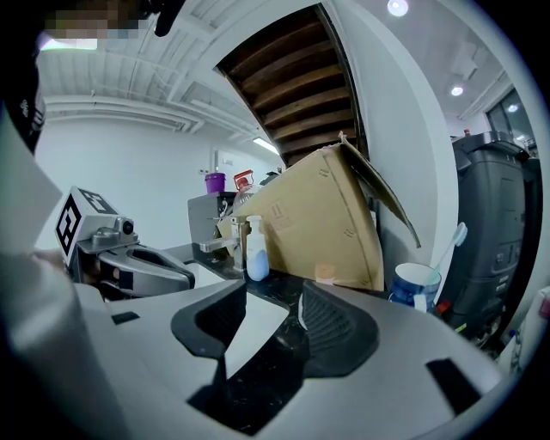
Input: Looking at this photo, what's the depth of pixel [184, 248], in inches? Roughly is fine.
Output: around 23in
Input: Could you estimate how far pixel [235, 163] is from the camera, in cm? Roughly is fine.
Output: around 283cm
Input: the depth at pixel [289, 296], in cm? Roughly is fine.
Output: around 26cm
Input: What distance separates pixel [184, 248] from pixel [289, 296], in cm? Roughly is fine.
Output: around 62cm
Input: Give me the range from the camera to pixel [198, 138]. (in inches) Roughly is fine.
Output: around 83in
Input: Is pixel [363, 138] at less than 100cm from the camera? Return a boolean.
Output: false
